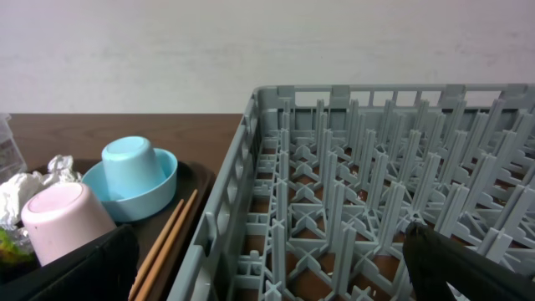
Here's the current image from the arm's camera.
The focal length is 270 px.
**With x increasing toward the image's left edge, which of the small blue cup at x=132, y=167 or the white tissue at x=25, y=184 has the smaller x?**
the small blue cup

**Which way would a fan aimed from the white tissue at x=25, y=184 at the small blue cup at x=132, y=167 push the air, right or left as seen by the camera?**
right

